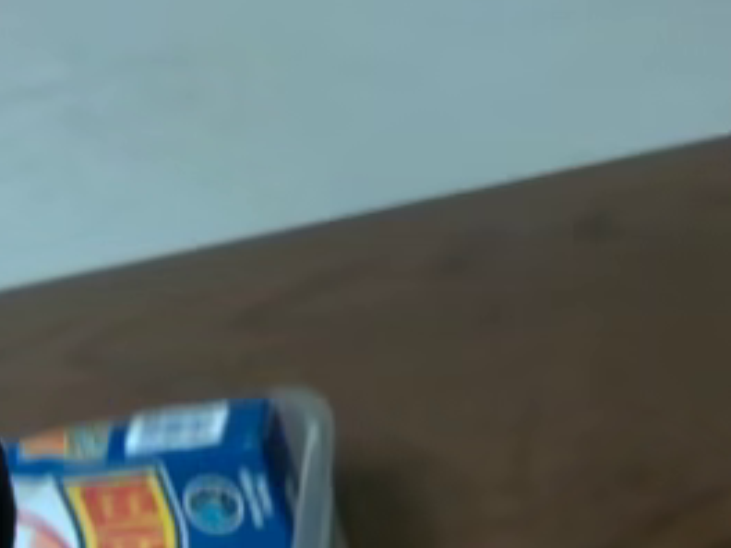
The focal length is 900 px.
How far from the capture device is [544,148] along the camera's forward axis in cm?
61.8

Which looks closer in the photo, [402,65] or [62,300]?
[402,65]

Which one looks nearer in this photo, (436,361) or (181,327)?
(436,361)

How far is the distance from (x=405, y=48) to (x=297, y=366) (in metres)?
0.219

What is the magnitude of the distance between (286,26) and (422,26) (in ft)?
0.287

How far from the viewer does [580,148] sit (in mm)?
618

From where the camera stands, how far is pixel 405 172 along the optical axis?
631 mm

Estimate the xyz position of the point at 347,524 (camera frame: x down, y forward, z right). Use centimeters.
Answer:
(10.9, 41.1, -0.6)

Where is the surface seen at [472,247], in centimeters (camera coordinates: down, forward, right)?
(-1.8, 57.6, 7.0)

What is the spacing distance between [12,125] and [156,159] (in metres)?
0.095

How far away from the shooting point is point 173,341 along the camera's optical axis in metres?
0.569

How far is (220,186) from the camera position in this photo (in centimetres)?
64.0

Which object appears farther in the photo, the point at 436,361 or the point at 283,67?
the point at 283,67

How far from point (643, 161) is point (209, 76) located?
0.303 metres

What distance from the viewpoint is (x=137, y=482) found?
327 millimetres

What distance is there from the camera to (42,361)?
0.589 meters

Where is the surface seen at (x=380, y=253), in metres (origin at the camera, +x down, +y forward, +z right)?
(-0.015, 0.597, 0.012)

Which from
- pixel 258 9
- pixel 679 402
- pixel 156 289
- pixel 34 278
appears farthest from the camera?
pixel 34 278

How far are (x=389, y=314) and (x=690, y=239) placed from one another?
0.608 ft

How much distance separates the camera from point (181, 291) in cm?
61.9

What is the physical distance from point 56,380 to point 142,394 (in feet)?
0.222

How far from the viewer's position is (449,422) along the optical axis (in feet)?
1.467

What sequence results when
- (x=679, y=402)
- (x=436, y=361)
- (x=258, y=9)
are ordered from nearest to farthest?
(x=679, y=402)
(x=436, y=361)
(x=258, y=9)
